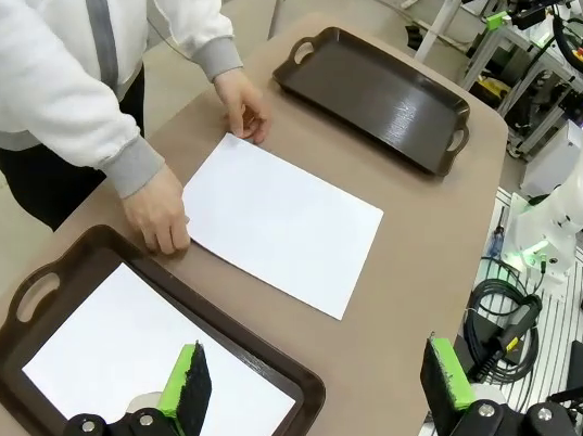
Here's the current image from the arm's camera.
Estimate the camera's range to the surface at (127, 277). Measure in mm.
502 millimeters

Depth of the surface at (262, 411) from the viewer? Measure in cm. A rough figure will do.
45 centimeters

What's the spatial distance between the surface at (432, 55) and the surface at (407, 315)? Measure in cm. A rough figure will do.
283 centimeters

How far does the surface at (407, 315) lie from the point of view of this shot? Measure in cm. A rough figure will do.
57 centimeters

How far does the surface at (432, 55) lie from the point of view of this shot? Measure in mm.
2813 millimeters

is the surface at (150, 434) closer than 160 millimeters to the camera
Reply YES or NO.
YES

